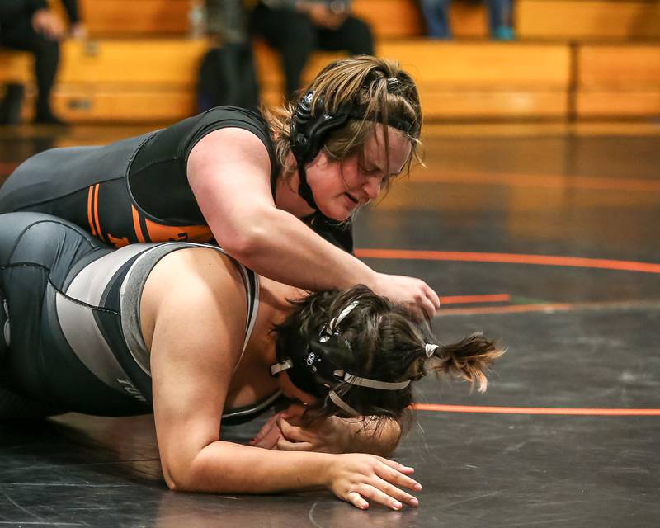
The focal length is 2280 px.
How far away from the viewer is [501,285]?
7874 millimetres

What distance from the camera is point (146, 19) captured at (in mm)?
19444

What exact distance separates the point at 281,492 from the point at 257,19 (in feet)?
45.6

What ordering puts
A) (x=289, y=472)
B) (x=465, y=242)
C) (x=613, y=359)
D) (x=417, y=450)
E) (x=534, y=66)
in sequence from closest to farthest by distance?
(x=289, y=472), (x=417, y=450), (x=613, y=359), (x=465, y=242), (x=534, y=66)

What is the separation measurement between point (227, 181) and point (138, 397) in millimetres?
483

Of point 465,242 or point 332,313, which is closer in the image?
point 332,313

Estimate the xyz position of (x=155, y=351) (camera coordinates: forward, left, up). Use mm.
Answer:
(3951, 302, -151)

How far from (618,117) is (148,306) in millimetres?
16724

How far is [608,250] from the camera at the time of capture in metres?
9.23

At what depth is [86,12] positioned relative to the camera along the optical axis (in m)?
19.2

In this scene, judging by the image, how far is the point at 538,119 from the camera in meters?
20.1

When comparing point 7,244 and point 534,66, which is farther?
point 534,66

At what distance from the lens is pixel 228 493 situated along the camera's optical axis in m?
4.09

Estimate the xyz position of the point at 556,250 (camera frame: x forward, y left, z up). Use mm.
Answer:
(9204, -912, 55)

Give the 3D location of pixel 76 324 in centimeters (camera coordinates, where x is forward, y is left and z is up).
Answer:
(439, 49, -12)

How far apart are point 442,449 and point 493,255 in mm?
4311

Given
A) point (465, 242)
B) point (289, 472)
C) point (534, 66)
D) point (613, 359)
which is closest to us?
point (289, 472)

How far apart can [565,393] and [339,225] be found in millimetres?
794

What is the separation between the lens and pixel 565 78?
2011 centimetres

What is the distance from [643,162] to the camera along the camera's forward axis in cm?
1496

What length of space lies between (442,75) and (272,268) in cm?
1533

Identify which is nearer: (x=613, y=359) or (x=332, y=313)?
(x=332, y=313)

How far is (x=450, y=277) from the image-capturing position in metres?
8.10
